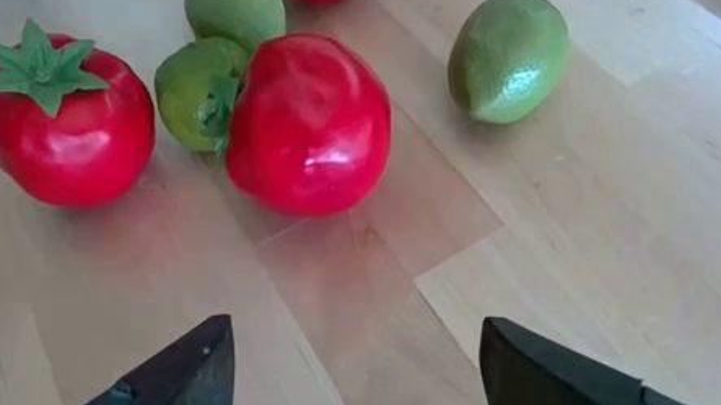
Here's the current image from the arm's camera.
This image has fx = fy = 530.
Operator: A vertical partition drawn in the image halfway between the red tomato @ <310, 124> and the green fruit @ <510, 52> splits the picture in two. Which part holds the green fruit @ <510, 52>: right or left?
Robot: right
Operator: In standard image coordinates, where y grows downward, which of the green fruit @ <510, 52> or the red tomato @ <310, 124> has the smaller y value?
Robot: the green fruit
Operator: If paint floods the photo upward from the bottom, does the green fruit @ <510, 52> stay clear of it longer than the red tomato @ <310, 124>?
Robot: yes
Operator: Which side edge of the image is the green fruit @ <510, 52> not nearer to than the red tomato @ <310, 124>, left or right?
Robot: left
